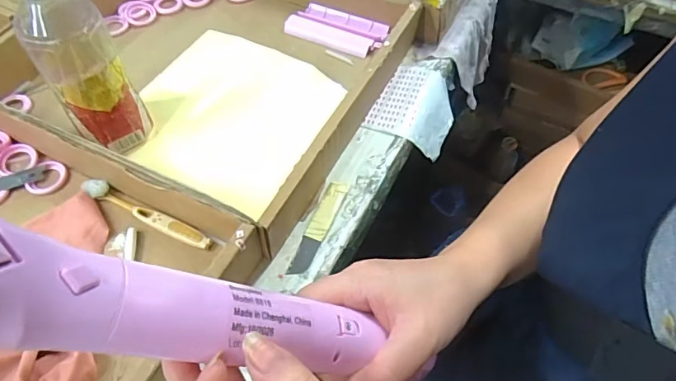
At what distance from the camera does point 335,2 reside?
1.973 feet

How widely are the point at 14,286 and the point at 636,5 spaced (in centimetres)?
76.5

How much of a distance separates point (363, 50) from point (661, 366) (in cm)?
44.7

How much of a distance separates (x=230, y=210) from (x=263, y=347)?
0.196 metres

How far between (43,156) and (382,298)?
390 mm

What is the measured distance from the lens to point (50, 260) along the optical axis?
163 mm

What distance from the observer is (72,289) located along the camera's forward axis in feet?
0.541

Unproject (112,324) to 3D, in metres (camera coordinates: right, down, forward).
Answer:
(-0.084, 0.050, 0.176)

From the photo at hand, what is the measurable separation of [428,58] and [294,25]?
0.170m

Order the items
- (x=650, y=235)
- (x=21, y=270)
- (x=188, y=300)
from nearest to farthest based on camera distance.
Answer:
(x=21, y=270) → (x=188, y=300) → (x=650, y=235)

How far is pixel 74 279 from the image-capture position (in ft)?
0.542

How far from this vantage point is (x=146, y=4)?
0.610 metres

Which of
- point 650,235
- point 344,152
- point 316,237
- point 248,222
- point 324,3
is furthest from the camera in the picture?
point 324,3

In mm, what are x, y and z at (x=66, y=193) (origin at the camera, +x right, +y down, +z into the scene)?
(-257, 3, 447)

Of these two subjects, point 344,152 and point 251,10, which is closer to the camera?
point 344,152

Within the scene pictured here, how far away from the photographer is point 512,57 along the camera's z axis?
95.0cm

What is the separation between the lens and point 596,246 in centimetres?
25.2

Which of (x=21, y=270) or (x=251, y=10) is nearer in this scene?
(x=21, y=270)

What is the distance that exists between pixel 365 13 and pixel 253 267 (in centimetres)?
36.0

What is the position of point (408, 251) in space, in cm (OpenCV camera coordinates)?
(16.5, 14.2, 110.5)

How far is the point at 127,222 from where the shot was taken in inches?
16.87

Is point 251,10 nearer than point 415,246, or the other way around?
point 251,10

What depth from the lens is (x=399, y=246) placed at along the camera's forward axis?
110.0cm
